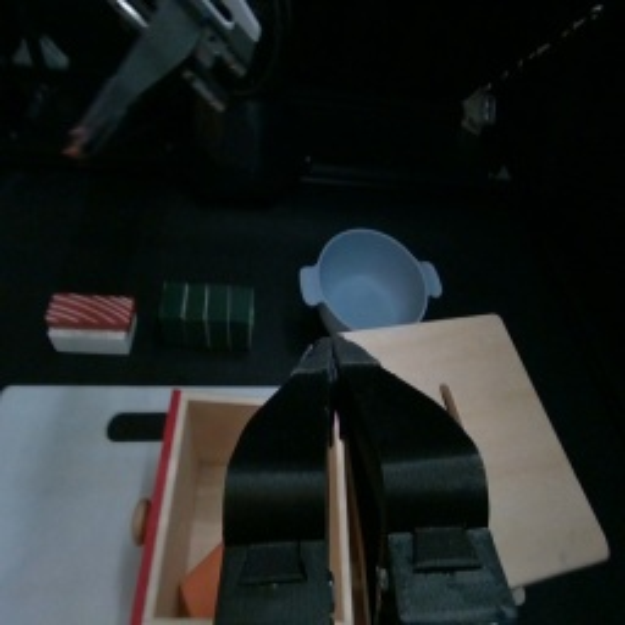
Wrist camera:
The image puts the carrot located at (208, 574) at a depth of 9.3 inches.
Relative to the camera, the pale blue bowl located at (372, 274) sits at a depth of 17.7 inches.
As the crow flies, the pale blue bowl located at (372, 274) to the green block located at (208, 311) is 7.6 inches.
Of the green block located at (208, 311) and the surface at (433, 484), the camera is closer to the surface at (433, 484).
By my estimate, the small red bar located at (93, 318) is 13.6 inches from the camera.
